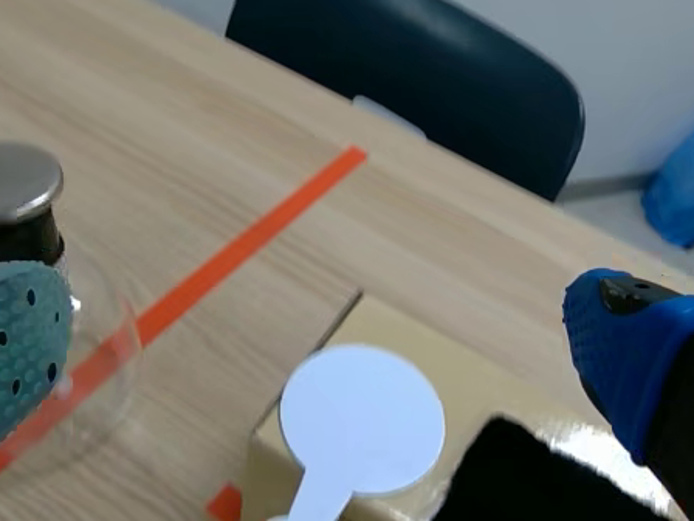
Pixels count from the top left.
Find which of point 319,160 and point 154,261 lies farther from the camera.
=> point 319,160
How far does point 302,436 lie from the point of view of this shot? A rough figure will do.
=> 255 mm
Is the gap between the camera and point 276,442 smaller than 500 mm?
=> yes
